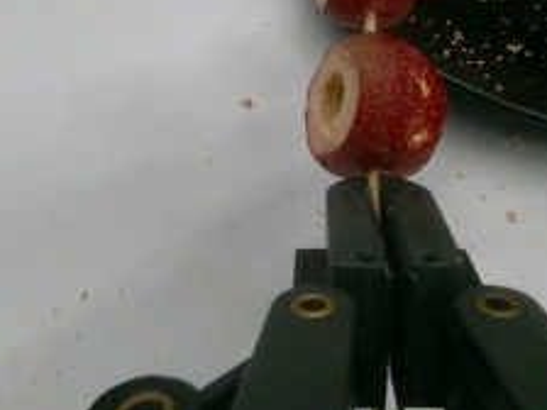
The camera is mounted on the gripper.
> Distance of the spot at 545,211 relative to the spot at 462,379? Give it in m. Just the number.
0.120
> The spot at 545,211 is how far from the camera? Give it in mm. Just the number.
167
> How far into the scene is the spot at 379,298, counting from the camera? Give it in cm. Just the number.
7.6
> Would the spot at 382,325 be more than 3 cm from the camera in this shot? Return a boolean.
true
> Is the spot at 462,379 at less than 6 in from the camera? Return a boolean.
true
